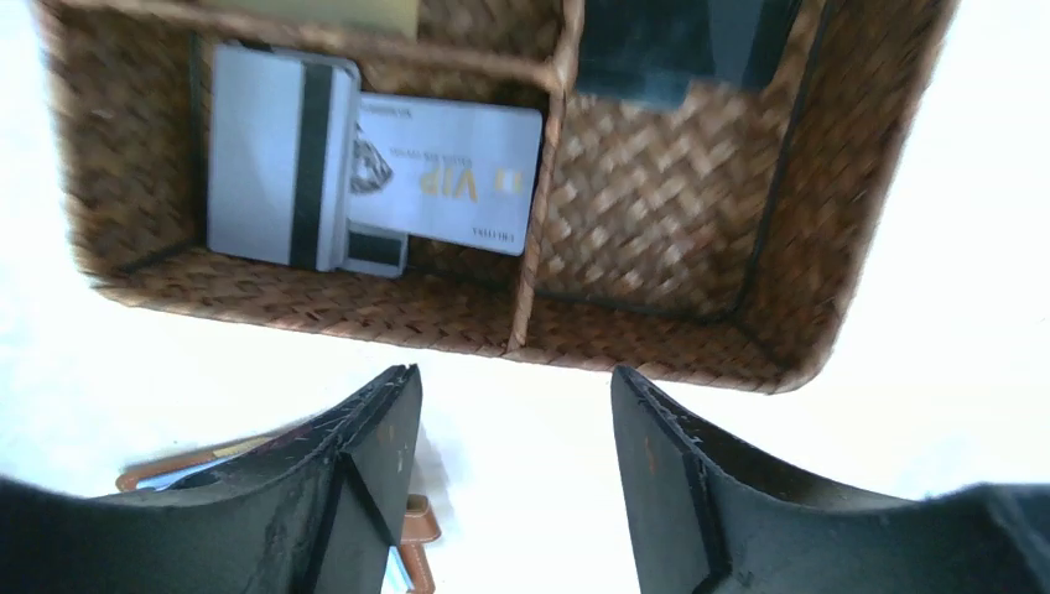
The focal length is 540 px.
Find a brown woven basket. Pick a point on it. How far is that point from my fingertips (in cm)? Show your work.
Where the fingertips would meet: at (511, 374), depth ≈ 14.9 cm
Brown woven basket: at (708, 203), depth ≈ 25.2 cm
Forward = object depth - fingertip depth = 25.2 - 14.9 = 10.3 cm
Right of the fingertips ≈ 9.0 cm
Down from the fingertips ≈ -6.6 cm
Straight-line distance = sqrt(forward^2 + right^2 + down^2) = sqrt(10.3^2 + 9.0^2 + (-6.6)^2) = 15.2 cm
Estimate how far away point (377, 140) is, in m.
0.229
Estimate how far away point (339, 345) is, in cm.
27.4
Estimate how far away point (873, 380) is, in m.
0.285
